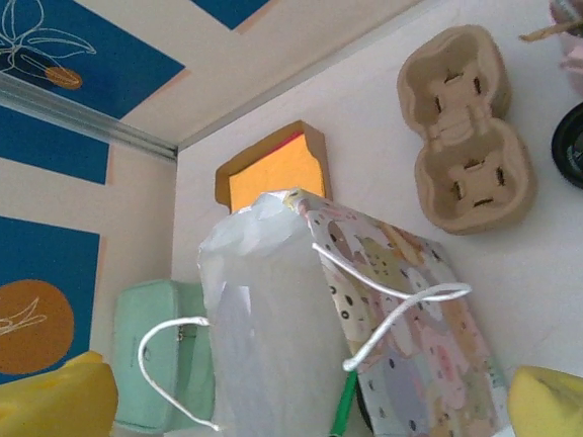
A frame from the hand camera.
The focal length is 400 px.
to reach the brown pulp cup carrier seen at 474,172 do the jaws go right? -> Yes
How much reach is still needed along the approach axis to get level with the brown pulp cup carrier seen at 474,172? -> The brown pulp cup carrier seen at 474,172: 0.349 meters.
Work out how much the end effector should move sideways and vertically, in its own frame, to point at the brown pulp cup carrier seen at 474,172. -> The sideways and vertical offset from the gripper's axis to the brown pulp cup carrier seen at 474,172 is 0.176 meters to the right and 0.052 meters down.
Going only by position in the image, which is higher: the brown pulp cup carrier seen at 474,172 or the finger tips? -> In the image, the brown pulp cup carrier seen at 474,172 appears higher than the finger tips.
